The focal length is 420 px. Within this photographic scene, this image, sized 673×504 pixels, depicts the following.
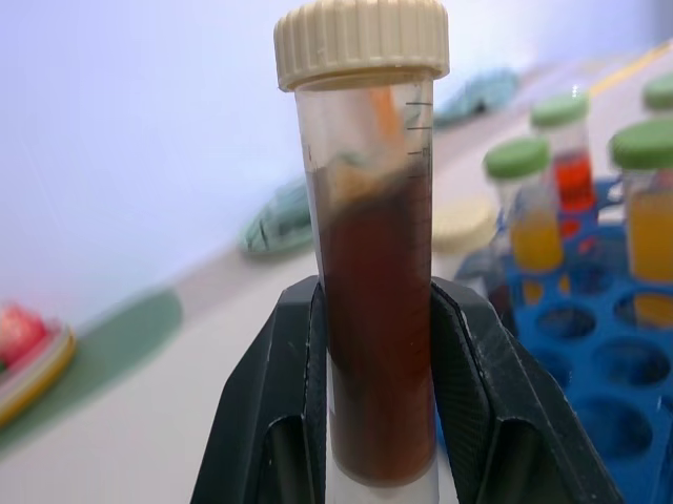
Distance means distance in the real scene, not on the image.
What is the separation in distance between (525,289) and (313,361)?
8.19 inches

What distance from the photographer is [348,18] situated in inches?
2.50

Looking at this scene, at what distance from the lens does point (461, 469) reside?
0.07 m

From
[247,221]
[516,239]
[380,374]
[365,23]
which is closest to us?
[365,23]

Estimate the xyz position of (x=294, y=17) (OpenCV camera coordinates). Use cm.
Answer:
(-0.7, -3.9, 6.7)

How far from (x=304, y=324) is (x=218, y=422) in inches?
0.86

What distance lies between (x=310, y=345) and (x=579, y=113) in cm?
27.1

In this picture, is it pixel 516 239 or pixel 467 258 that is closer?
pixel 467 258

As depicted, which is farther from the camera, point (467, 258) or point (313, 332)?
point (467, 258)

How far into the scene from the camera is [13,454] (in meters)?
0.40

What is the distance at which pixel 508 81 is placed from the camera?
0.77 metres

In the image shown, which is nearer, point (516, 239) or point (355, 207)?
point (355, 207)

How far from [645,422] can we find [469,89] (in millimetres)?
732

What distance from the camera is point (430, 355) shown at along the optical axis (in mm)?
90

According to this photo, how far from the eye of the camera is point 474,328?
7.1 cm

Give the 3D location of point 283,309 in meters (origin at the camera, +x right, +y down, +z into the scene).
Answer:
(-0.011, 0.011, 0.080)

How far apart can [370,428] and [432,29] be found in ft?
0.26

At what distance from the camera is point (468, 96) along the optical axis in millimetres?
754

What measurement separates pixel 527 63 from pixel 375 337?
96.2cm

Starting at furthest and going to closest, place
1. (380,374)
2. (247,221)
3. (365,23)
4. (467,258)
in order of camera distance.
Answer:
(247,221) > (467,258) > (380,374) > (365,23)

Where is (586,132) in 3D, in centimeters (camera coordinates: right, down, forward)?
(16.4, -8.1, 27.4)

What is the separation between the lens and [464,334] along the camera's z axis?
7.1 centimetres

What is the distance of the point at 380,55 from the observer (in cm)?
6.5
